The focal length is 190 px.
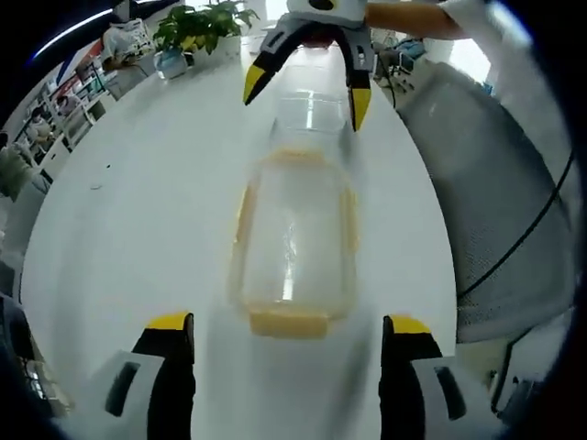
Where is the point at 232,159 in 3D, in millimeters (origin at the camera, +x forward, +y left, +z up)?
(238, 77, 88)

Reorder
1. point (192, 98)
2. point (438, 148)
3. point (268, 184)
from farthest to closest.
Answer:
point (192, 98) → point (438, 148) → point (268, 184)

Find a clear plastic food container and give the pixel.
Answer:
(293, 229)

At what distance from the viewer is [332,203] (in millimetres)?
204

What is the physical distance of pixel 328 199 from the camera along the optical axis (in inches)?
8.11

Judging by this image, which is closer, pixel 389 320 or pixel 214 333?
pixel 389 320

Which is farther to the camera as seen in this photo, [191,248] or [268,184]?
[268,184]

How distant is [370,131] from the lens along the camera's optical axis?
27.0 cm

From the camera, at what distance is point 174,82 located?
18.59 inches

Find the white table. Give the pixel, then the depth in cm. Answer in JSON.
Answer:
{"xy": [138, 212], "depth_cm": 20.4}

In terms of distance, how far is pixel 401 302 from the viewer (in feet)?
0.506

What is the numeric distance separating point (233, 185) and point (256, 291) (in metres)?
0.124

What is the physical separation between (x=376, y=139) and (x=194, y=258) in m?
0.296

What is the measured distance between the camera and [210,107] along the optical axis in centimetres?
31.8

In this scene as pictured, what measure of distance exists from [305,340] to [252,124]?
0.301 metres

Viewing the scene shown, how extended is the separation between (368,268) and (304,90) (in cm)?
37.5

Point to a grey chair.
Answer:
(495,184)

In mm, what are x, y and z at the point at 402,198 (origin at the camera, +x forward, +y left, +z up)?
(209, -136, 35)

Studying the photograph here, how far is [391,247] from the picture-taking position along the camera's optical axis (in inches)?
7.11

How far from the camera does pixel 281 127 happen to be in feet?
0.881
